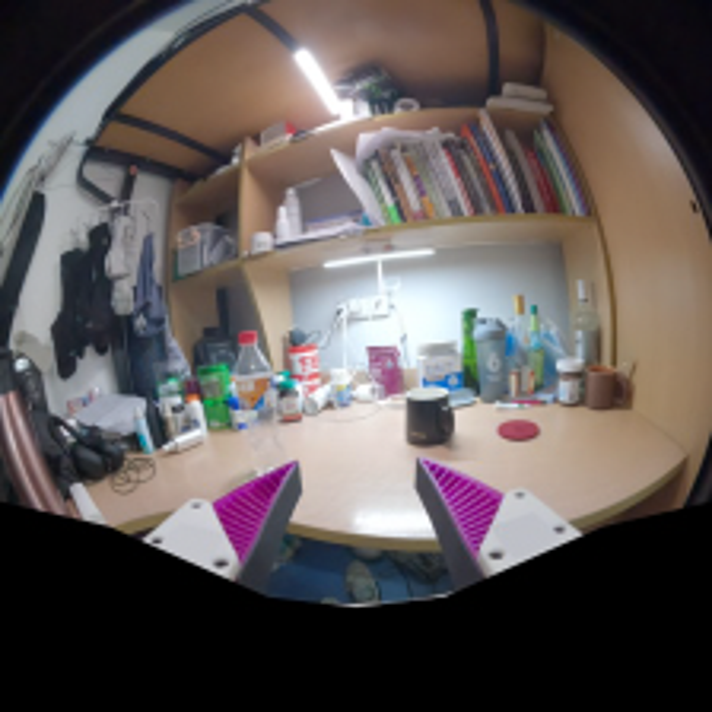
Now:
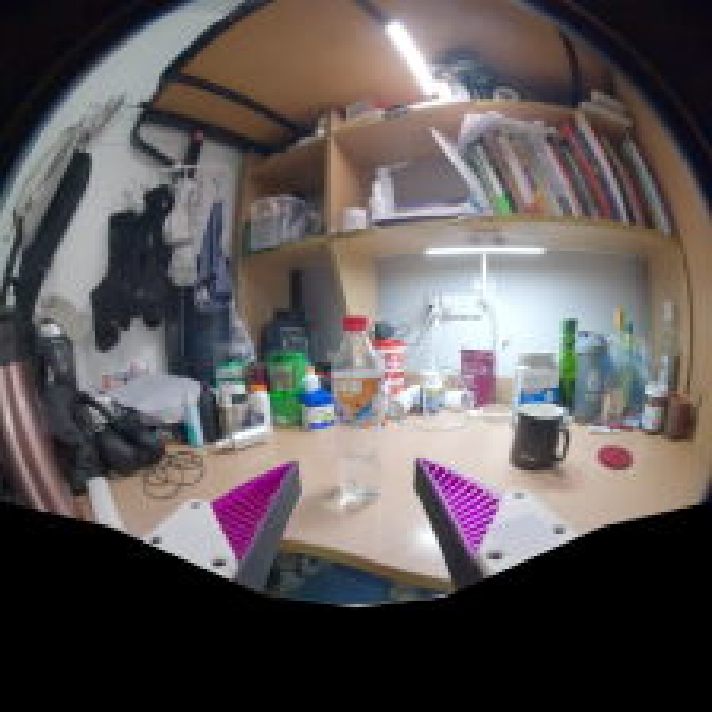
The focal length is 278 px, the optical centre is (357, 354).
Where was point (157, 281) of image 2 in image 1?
[103, 312]
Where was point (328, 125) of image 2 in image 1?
[243, 153]
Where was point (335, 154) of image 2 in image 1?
[248, 181]
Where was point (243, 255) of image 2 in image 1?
[172, 281]
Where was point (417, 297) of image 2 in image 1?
[329, 303]
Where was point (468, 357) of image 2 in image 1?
[374, 353]
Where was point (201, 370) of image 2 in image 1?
[145, 387]
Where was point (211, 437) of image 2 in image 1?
[159, 443]
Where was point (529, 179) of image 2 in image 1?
[418, 187]
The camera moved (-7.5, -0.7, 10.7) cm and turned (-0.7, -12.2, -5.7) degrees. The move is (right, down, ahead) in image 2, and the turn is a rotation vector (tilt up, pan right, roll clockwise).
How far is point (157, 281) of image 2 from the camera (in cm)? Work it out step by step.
Match in image 1: (103, 312)
Lens distortion: too large to triangulate
Depth ≈ 54.4 cm
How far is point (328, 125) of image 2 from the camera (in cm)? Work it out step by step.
Match in image 1: (243, 153)
Lens distortion: too large to triangulate
Depth ≈ 62.0 cm
